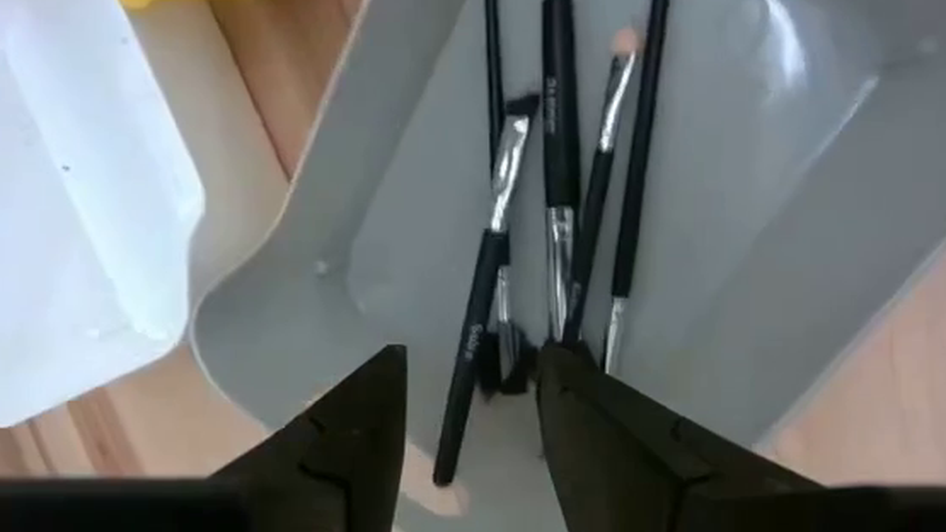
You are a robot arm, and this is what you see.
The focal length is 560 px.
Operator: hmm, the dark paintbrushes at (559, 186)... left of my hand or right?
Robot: right
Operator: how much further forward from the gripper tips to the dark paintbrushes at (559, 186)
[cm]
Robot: 8.8
